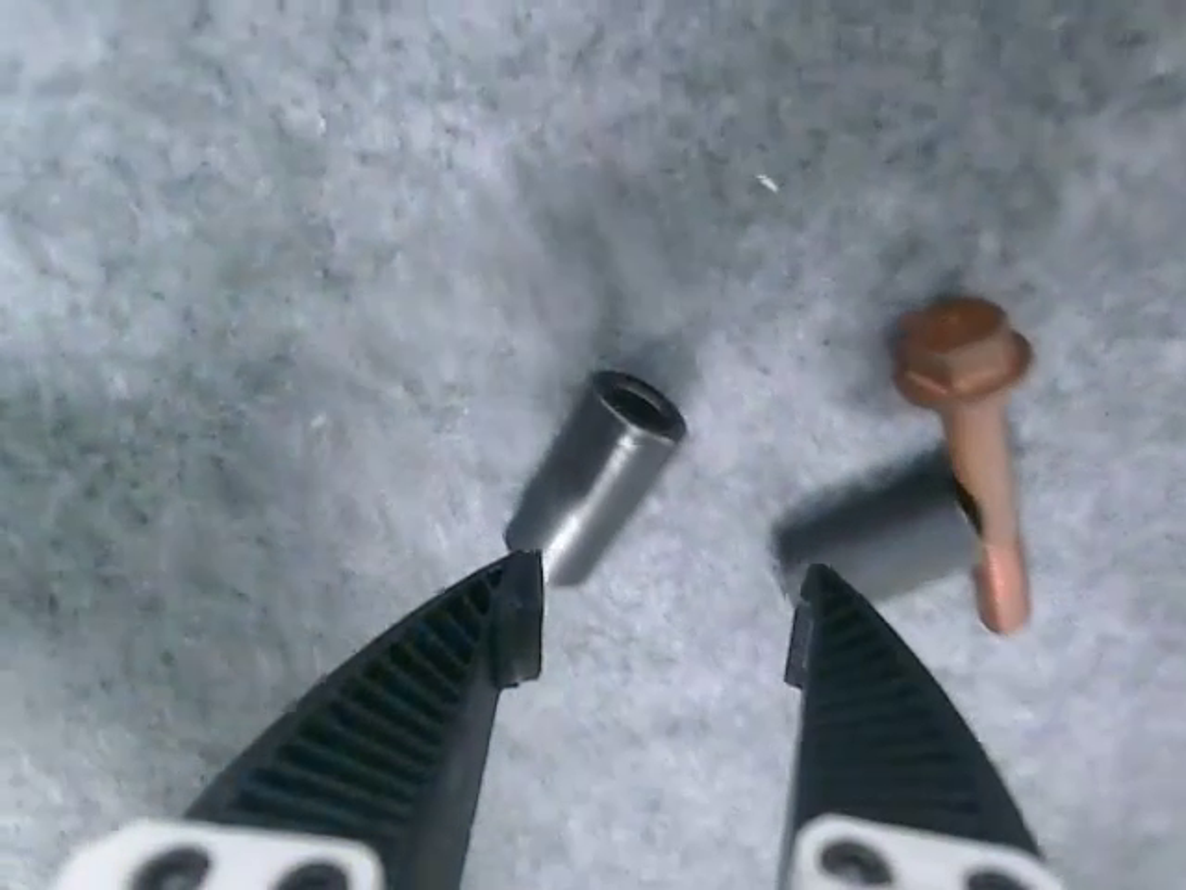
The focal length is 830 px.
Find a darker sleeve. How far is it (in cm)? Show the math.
Position in the image: (888, 531)
Edge pixels: (855, 483), (896, 594)
Span in pixels = √((896 − 855)² + (594 − 483)²) = 118 px
Actual span ≈ 2.1 cm
Depth = focal length × actual span / span in pixels = 830 × 2.1 / 118 = 14.8 cm
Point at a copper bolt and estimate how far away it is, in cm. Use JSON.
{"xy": [977, 436], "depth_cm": 13.9}
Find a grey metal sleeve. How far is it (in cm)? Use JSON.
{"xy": [597, 475], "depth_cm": 13.4}
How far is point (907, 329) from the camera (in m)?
0.136
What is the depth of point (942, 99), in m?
0.122
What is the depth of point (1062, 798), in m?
0.210
